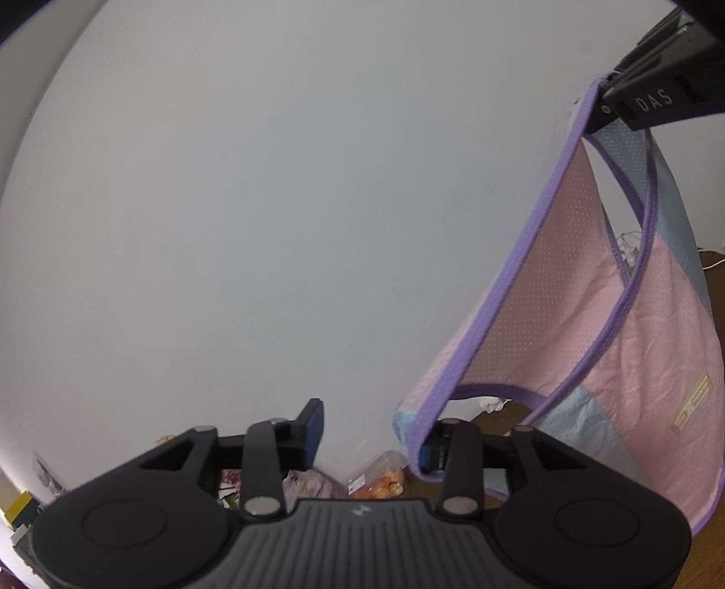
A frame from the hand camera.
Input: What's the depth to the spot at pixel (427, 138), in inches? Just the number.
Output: 23.2
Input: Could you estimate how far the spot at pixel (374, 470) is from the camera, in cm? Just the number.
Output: 86.5
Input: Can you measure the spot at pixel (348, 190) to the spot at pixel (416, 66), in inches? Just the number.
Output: 12.3
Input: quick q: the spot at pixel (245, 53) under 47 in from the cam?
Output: yes
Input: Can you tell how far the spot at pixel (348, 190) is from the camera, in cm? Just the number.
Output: 64.0
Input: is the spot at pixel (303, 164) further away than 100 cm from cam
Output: no
